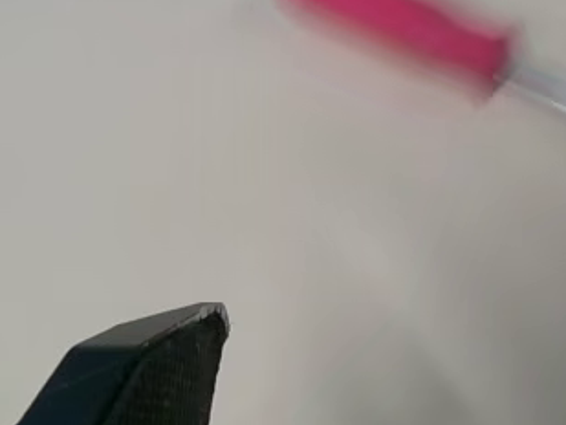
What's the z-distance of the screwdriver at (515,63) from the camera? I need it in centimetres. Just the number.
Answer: 22.5
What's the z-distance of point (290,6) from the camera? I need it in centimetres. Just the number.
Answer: 26.4
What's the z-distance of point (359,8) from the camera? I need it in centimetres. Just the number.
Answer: 23.3
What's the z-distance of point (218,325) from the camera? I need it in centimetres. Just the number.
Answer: 10.2
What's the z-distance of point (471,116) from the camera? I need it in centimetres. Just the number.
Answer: 21.8
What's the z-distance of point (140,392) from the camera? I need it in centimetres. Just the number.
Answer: 7.3
